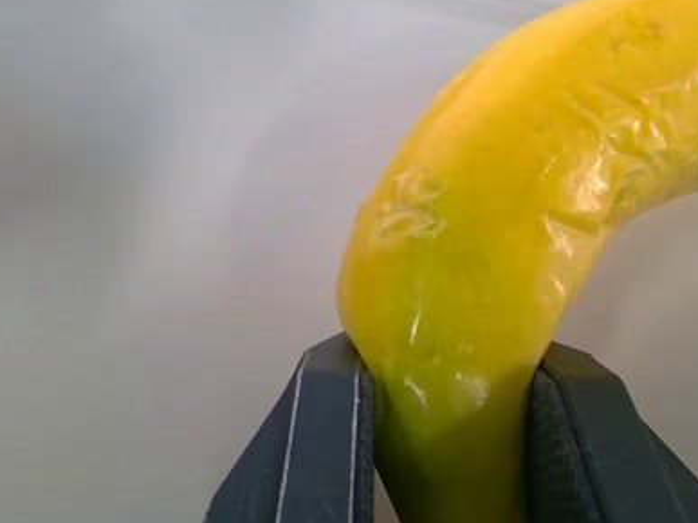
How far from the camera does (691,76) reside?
0.083 metres

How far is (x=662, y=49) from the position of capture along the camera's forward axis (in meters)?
0.084

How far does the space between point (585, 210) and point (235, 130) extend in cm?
7.5

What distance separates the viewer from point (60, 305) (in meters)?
0.112

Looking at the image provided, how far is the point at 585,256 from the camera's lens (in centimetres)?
7.9

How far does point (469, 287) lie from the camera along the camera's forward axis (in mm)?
74

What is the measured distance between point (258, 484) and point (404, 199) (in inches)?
1.35

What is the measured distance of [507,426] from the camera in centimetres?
7.5

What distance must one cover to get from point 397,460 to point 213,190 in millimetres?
67

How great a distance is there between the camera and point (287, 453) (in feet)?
0.214

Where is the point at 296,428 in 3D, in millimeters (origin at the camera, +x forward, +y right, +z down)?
(67, -5, 16)

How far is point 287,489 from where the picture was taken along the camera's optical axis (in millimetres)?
63

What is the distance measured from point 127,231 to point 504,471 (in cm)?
7.6

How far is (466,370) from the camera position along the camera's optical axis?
0.074m

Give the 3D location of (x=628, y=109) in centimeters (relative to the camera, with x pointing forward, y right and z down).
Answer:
(8.1, 3.1, -1.7)

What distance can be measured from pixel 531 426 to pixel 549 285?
0.015m

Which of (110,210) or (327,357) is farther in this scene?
(110,210)

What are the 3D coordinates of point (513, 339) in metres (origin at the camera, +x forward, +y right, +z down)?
(0.075, 0.017, 0.008)

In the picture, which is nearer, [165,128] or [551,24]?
[551,24]

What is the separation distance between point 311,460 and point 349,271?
2.5cm
